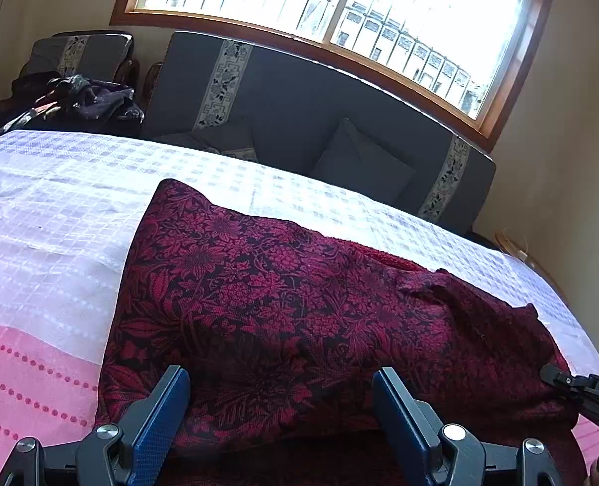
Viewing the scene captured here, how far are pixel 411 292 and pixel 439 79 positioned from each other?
5.420ft

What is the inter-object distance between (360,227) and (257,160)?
829mm

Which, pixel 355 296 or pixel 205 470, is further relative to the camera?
pixel 355 296

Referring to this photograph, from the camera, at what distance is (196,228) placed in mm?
171

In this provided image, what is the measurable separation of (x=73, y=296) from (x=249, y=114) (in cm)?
106.4

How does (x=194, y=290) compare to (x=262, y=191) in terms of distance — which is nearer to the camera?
(x=194, y=290)

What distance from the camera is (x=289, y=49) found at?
1102mm

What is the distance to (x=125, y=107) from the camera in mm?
726

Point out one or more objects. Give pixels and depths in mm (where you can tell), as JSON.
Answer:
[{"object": "dark red flowered garment", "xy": [278, 310], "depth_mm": 139}, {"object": "bed cover", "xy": [30, 230], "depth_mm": 174}, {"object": "dark grey sofa", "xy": [328, 116], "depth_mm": 1097}, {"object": "barred window", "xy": [328, 12]}]

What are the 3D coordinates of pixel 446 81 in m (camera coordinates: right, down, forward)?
(0.809, -0.915, 1.370)

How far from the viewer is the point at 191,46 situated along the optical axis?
3.097 feet

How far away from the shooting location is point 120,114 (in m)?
0.701

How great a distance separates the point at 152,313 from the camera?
0.407 feet

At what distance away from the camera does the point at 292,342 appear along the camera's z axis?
0.415 ft

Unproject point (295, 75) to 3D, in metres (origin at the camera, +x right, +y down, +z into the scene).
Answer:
(-0.007, -0.641, 1.035)

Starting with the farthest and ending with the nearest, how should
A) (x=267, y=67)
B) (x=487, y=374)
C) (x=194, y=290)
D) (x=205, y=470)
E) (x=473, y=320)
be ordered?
1. (x=267, y=67)
2. (x=473, y=320)
3. (x=487, y=374)
4. (x=194, y=290)
5. (x=205, y=470)

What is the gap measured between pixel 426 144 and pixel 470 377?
1196 mm

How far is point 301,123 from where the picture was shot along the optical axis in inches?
43.28
